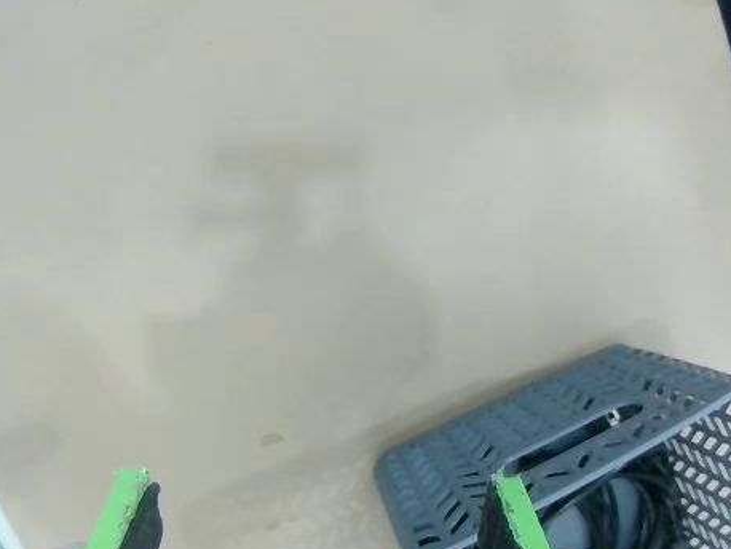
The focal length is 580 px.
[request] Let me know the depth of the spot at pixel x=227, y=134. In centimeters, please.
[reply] 30.6 centimeters
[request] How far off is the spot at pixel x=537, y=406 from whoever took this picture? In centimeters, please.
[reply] 31.9 centimeters
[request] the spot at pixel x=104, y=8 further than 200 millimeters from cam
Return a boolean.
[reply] True
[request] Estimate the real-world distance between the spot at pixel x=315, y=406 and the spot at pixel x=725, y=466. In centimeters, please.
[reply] 26.7 centimeters
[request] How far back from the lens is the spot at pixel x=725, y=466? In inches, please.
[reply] 12.2 inches
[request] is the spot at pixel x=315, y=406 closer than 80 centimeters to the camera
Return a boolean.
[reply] True
